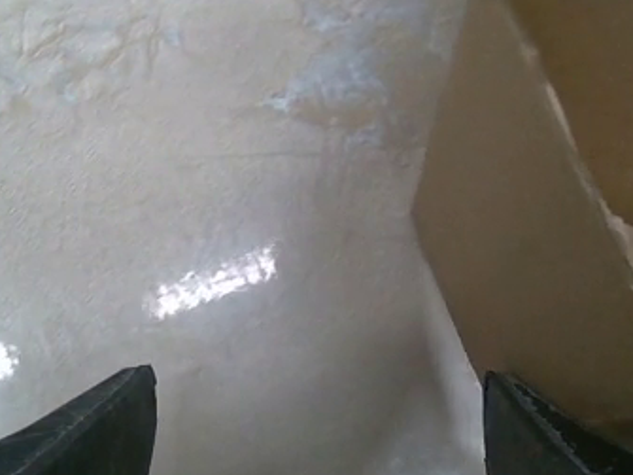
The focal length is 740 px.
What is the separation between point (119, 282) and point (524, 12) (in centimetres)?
11.5

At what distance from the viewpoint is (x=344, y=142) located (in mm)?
194

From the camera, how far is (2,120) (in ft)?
0.59

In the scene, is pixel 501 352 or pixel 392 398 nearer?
pixel 501 352

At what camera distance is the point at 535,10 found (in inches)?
3.86

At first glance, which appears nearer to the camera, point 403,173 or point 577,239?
point 577,239

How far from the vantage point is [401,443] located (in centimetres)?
18.0

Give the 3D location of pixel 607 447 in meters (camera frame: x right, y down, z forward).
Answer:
(0.041, 0.029, 0.099)

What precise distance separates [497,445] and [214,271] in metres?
0.08

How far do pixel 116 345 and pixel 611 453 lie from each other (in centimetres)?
11.5

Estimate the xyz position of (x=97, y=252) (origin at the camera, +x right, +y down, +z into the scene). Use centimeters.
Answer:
(-5.2, 0.4, 17.7)

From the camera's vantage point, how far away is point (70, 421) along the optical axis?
114 millimetres

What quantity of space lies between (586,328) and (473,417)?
7.5cm

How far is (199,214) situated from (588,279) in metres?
0.10

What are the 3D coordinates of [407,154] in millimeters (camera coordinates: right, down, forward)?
(24, -22, 197)

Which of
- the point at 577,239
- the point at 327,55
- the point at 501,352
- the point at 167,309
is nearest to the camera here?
the point at 577,239

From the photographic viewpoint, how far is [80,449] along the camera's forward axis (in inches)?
4.24

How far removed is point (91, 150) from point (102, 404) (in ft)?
0.26

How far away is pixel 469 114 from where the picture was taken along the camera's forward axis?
0.413 feet

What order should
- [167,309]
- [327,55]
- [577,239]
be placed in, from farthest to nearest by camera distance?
[327,55]
[167,309]
[577,239]

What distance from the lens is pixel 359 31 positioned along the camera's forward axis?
20.2 centimetres

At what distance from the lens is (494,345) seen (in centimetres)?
15.9
